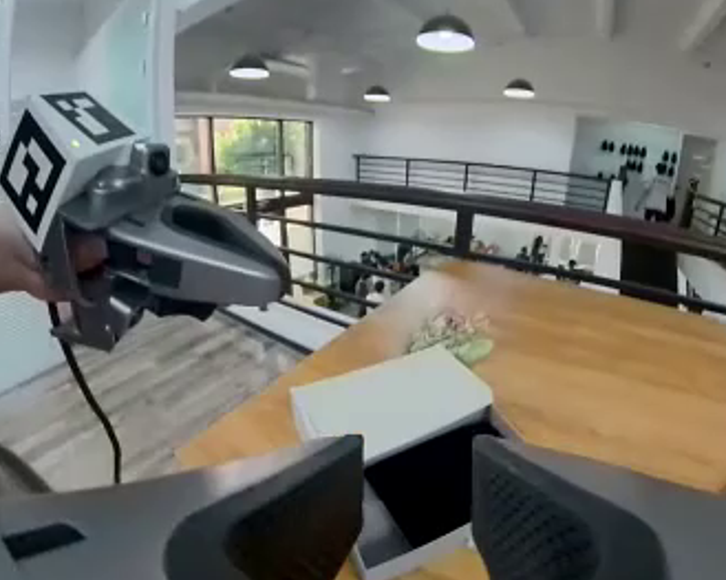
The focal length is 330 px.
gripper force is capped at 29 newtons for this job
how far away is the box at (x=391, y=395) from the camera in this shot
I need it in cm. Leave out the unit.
43.8
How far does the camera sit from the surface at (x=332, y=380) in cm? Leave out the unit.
46.5
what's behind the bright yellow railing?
the railing is actually dark, not yellow, and behind it is an open area with people below.
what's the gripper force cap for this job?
29 newtons
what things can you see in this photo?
there's a wooden table, a white box, a handheld gripper with a patterned cube on it, a railing, hanging lamps and some people in the background.
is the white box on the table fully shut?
no, it's partly open and you can see its dark inside.
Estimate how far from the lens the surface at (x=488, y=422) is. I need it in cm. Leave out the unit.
41.1
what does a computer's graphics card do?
it handles the work of drawing images and video for the screen.
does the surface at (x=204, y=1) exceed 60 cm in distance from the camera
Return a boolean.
True
